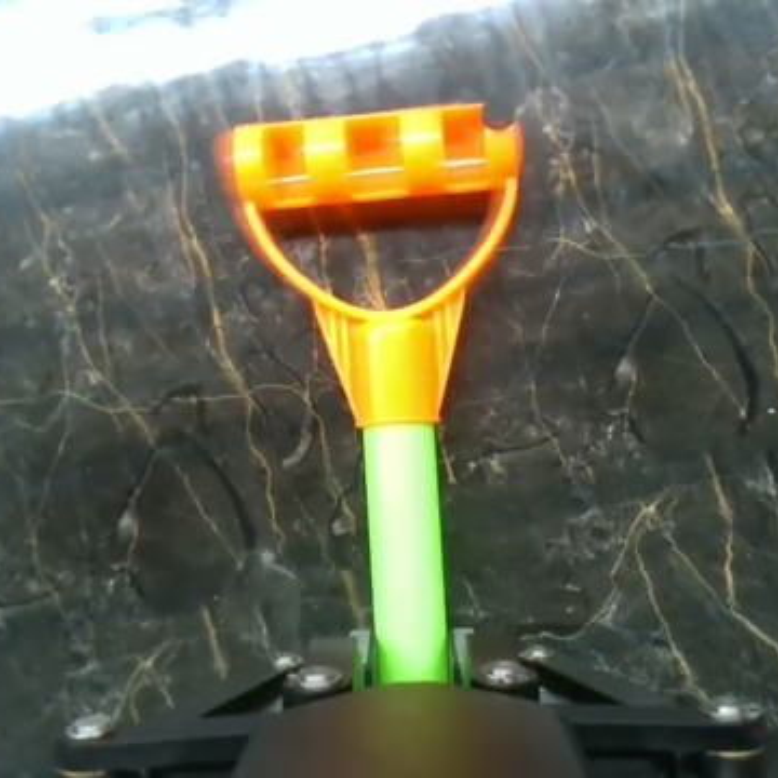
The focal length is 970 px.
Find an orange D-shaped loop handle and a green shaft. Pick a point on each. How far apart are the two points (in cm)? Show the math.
Orange D-shaped loop handle: pixel (418, 152), depth ≈ 23.6 cm
Green shaft: pixel (409, 629), depth ≈ 20.3 cm
Offset in the image plane ≈ 10.7 cm
Depth offset = 23.6 - 20.3 = 3.3 cm
Straight-line distance = sqrt(offset in the image plane^2 + depth offset^2) = sqrt(10.7^2 + 3.3^2) = 11.2 cm
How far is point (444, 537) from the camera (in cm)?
27.2
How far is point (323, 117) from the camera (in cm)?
27.9
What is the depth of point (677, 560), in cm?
26.9
